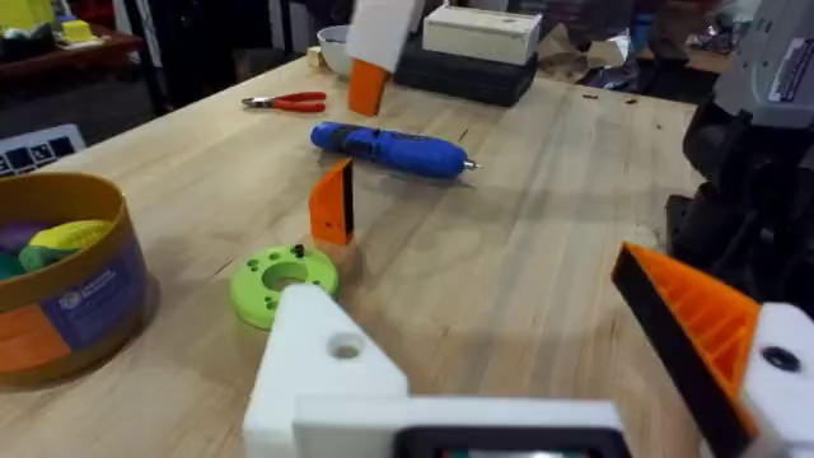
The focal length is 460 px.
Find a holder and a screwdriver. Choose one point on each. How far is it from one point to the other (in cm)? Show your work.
Holder: pixel (255, 298), depth ≈ 36.6 cm
Screwdriver: pixel (387, 150), depth ≈ 56.6 cm
Gap in the image plane ≈ 18.1 cm
Depth gap = 56.6 - 36.6 = 20.0 cm
Straight-line distance = √(gap in the image plane² + depth gap²) = √(18.1² + 20.0²) = 27.0 cm
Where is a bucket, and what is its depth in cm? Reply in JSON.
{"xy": [64, 275], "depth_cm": 27.9}
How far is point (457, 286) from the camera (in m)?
0.42
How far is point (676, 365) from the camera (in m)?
0.18
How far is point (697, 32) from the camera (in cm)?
154.8
